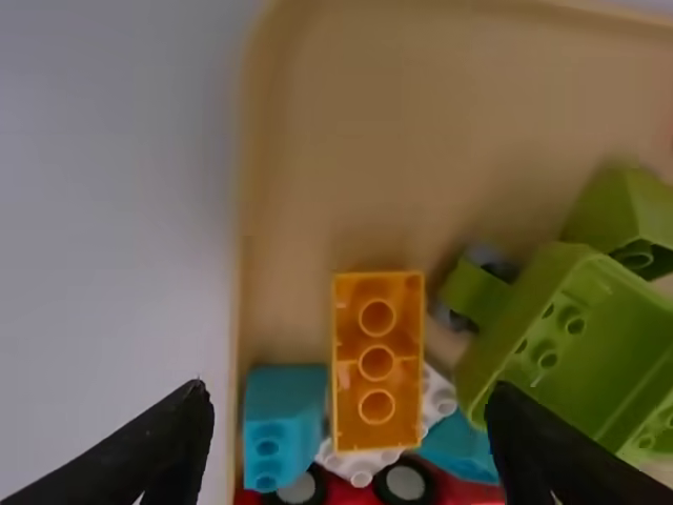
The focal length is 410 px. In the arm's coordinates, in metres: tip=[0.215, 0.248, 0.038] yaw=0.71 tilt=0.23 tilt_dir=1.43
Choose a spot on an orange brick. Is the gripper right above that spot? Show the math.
Orange brick: at (376, 316)
Where the gripper would land: (316, 293)
Error right in the picture ≈ 0.020 m
Error up in the picture ≈ -0.003 m
Picture right, in the arm's axes = (cos(yaw), sin(yaw)) = (cos(0.71), sin(0.71)) = (0.758, 0.652)
Picture up, in the arm's axes = (-sin(yaw), cos(yaw)) = (-0.652, 0.758)
Move = error right × picture right + error up × picture up = 0.020 × (0.758, 0.652) + (-0.003) × (-0.652, 0.758) = (0.017, 0.011) m
Goal = tip + move = (0.215, 0.248) + (0.017, 0.011) = (0.232, 0.259) m
Length of the move = √(0.017² + 0.011²) = 0.02025 m
Lined up (within 0.02 m)? 0.02025 ≥ 0.02, so no
